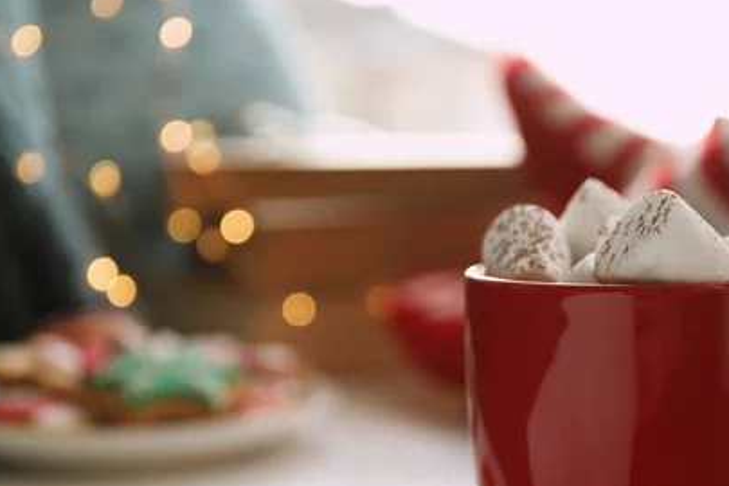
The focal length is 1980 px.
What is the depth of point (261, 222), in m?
1.060
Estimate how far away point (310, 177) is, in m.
1.066
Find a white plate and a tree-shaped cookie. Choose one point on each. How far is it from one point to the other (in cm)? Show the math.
White plate: pixel (101, 440), depth ≈ 84.1 cm
Tree-shaped cookie: pixel (159, 384), depth ≈ 86.9 cm
Gap across the image ≈ 3.1 cm
Depth gap = 86.9 − 84.1 = 2.8 cm
Straight-line distance = √(gap across the image² + depth gap²) = √(3.1² + 2.8²) = 4.2 cm
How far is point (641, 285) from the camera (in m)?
0.585
